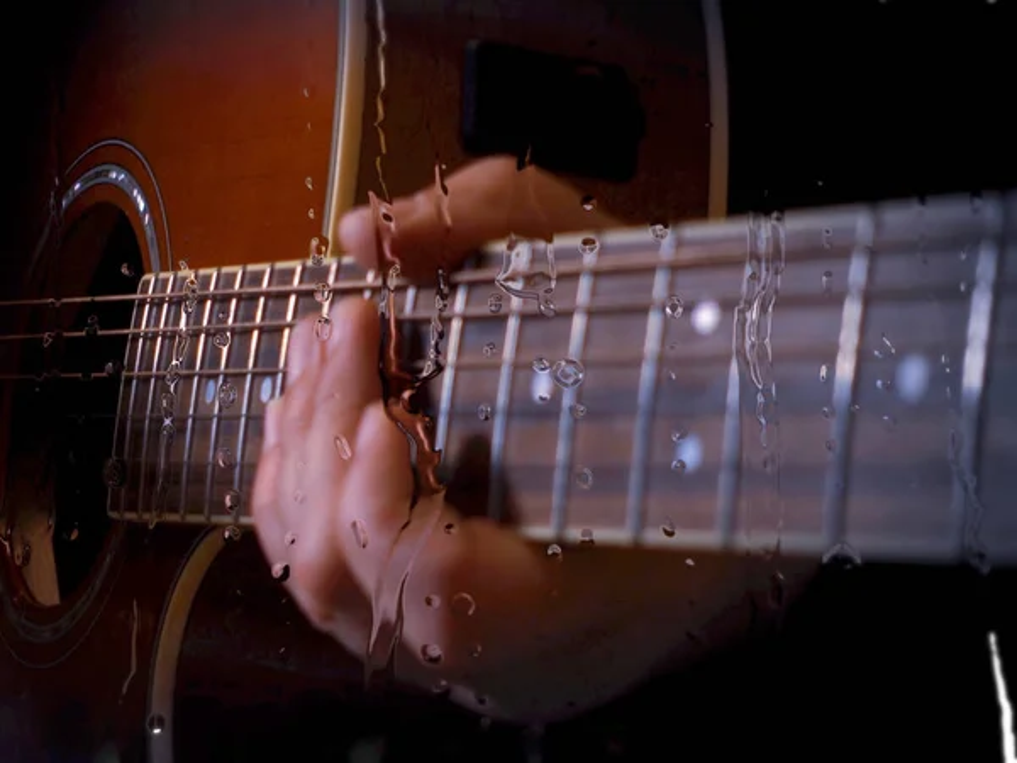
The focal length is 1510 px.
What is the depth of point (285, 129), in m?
0.25
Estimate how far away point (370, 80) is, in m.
0.24
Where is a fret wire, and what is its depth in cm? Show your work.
Position in the image: (975, 375)
Opposite edges: (958, 555), (992, 195)
Size in pixels = √((992 − 958)² + (555 − 195)²) = 362 px
Physical size ≈ 4.8 cm
Depth = focal length × physical size ÷ size in pixels = 1510 × 4.8 ÷ 362 = 20.0 cm
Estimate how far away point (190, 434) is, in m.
0.26
